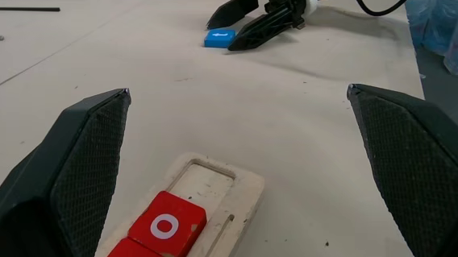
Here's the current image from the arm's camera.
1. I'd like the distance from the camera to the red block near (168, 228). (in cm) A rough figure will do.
16cm.
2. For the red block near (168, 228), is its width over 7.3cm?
Nope.
